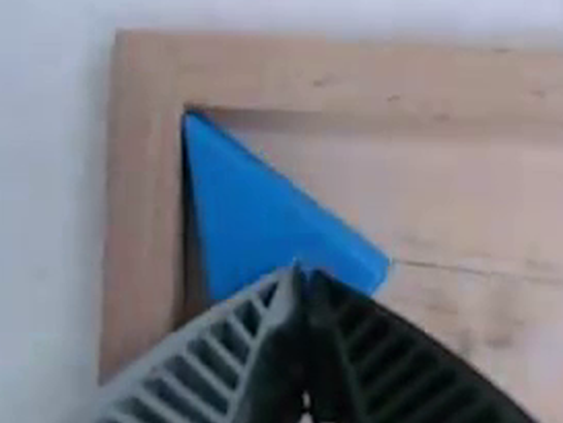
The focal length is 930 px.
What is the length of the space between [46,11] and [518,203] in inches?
2.75

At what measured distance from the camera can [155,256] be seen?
0.411ft

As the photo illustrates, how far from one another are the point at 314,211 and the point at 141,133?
0.025 m

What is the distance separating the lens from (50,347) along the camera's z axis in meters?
0.138

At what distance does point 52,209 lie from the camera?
13.4cm

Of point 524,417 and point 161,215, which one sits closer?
point 524,417

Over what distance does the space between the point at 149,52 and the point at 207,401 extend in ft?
0.148

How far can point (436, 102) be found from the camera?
118 millimetres

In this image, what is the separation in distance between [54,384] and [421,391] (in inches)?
2.40

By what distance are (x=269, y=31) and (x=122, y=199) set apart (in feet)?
0.097

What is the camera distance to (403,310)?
0.423 feet

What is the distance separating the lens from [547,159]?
12.3cm

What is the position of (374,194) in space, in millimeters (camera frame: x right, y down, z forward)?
(13, -2, 127)

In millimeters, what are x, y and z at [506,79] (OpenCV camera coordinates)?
(29, -17, 117)

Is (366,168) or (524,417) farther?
(366,168)

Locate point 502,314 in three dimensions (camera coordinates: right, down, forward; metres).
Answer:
(0.030, 0.014, 0.127)

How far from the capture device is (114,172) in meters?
0.124

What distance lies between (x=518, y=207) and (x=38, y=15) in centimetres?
7.1

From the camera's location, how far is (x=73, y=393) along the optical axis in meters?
0.138

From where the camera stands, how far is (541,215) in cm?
12.4
